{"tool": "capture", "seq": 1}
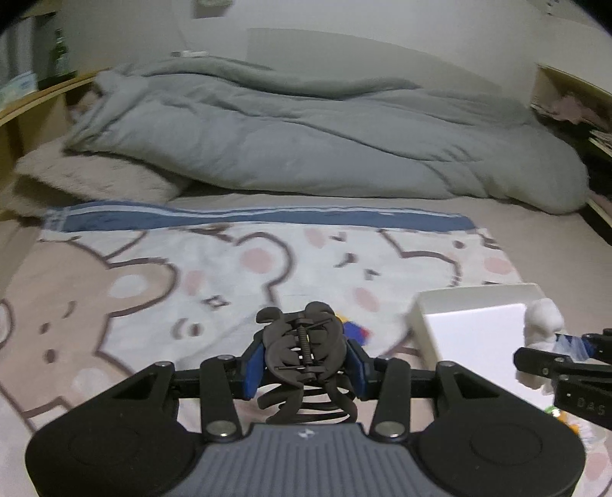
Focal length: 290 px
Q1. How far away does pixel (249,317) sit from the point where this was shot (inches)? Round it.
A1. 15 in

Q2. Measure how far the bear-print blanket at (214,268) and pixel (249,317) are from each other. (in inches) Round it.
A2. 4 in

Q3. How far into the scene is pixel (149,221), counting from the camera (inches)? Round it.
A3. 19 in

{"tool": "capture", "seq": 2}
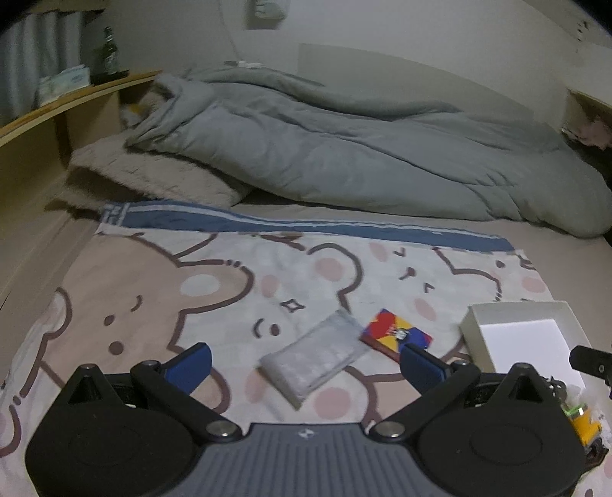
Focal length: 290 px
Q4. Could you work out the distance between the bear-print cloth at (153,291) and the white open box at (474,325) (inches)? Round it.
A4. 20 in

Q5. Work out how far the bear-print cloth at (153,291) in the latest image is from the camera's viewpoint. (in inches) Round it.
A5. 16 in

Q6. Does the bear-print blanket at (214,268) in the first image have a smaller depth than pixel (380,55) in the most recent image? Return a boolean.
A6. true

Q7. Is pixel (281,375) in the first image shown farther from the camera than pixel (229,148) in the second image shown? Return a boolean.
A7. false

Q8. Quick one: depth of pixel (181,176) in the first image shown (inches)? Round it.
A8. 23 in

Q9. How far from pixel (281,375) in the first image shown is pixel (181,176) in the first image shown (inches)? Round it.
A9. 24 in

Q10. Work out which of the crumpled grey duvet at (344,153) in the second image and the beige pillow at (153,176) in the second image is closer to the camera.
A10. the beige pillow

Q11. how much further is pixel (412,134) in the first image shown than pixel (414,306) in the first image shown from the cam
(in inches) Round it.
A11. 11 in

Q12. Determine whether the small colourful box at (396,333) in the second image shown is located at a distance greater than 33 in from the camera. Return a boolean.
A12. false

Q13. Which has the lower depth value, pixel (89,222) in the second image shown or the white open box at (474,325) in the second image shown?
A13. the white open box at (474,325) in the second image shown

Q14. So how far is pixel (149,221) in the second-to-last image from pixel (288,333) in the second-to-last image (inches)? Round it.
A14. 18 in

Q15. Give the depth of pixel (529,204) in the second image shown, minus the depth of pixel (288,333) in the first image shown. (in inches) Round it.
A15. 21 in

